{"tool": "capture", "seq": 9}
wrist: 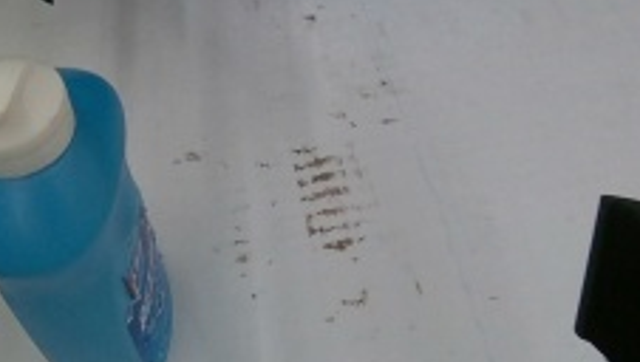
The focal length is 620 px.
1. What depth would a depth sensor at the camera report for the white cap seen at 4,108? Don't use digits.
Six inches
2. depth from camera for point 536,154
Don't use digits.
Sixteen inches
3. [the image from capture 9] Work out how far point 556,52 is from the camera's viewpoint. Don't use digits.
Eighteen inches
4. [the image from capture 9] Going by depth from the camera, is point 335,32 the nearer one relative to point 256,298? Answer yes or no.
No
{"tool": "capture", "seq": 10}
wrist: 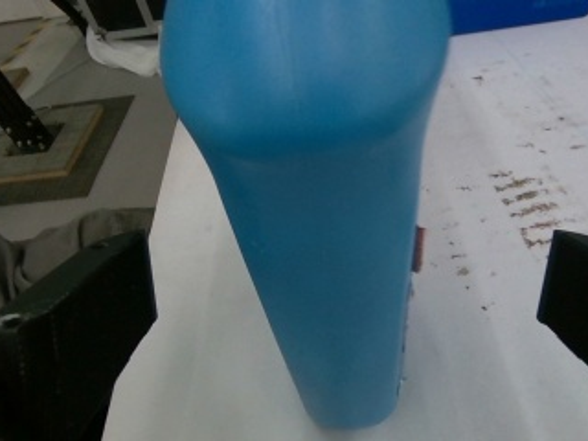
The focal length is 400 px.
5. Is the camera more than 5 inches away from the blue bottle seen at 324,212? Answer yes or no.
No
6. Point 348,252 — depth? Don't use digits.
Three inches
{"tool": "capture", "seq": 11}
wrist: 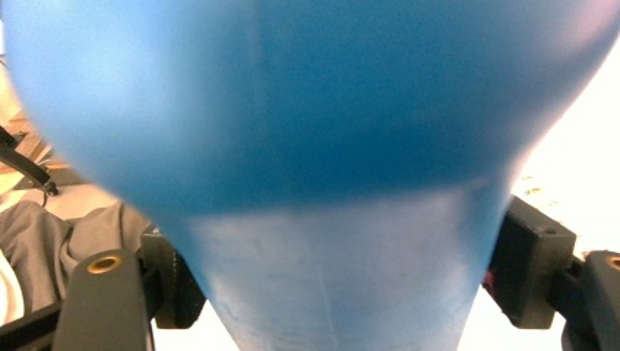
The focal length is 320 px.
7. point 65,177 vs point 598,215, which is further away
Point 65,177
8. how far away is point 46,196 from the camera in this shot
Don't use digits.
Fifty-two inches
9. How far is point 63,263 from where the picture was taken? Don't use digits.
Thirteen inches
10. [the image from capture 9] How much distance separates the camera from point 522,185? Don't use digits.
Fifteen inches
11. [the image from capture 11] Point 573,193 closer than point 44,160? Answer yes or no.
Yes
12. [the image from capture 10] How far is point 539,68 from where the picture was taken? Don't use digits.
Thirteen inches
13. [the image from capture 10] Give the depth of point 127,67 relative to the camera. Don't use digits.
Seventy-three inches
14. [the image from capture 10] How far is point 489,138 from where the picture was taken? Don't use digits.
Eleven inches
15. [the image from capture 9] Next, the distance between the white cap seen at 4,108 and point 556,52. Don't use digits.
Sixteen inches
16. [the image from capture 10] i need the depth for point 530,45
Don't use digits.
Fourteen inches
